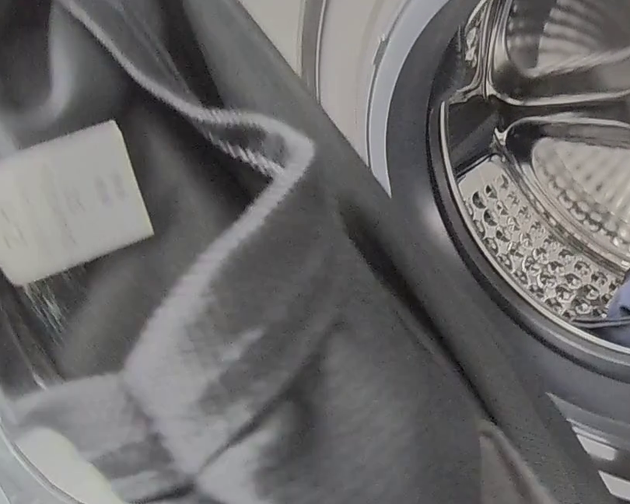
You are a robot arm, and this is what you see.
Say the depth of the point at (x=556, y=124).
42 cm
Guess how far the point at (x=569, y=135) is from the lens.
41 cm
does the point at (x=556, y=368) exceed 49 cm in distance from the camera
Nope
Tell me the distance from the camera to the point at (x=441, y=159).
31 cm
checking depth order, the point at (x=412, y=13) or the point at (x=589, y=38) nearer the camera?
The point at (x=412, y=13)
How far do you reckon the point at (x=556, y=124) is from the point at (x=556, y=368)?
31 cm
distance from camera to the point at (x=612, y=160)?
38 cm
